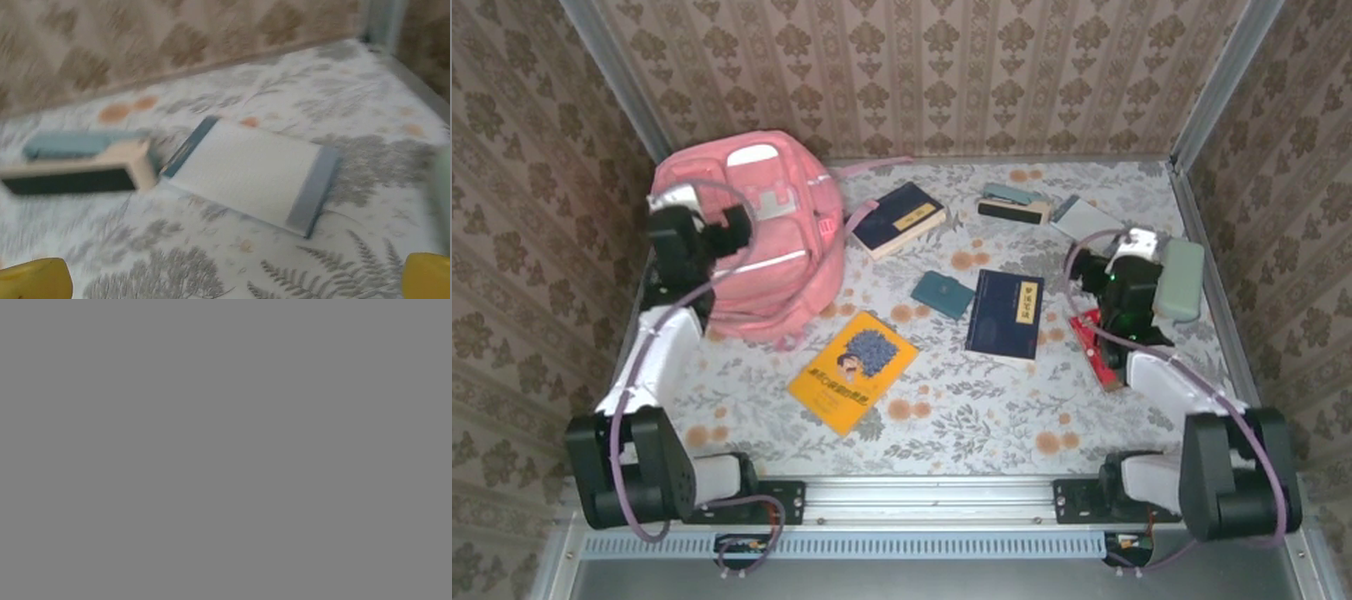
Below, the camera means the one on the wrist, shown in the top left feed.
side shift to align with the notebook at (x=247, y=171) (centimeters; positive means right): 1.4
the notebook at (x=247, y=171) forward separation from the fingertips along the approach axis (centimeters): 20.1
